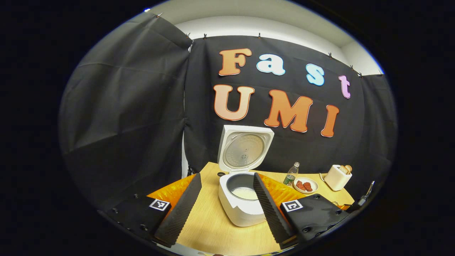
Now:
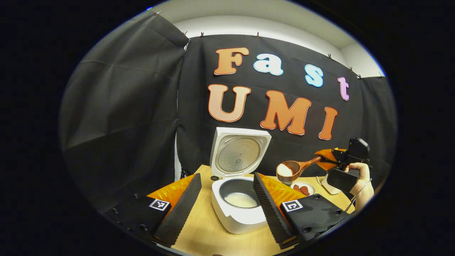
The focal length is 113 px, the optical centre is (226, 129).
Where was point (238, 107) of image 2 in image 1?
[243, 106]
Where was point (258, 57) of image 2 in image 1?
[261, 57]
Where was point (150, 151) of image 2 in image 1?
[159, 149]
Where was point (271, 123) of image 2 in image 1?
[275, 121]
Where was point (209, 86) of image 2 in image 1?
[215, 87]
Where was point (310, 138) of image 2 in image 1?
[312, 136]
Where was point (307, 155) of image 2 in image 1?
[310, 152]
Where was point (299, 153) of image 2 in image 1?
[302, 149]
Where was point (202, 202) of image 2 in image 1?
[210, 197]
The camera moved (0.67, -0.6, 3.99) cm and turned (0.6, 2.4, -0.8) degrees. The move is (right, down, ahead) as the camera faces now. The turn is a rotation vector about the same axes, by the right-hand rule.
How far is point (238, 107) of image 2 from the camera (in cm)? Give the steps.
Same point in image 1: (243, 106)
Lens distortion: small
Without the rotation = (243, 106) rotated by (-0.6, -2.4, 0.8) degrees = (238, 108)
Disparity in y = 108 − 107 = 1 px, too small to triangulate
Depth ≈ 80.7 cm
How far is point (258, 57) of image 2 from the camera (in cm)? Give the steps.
Same point in image 1: (261, 57)
Lens distortion: too large to triangulate
Depth ≈ 69.8 cm
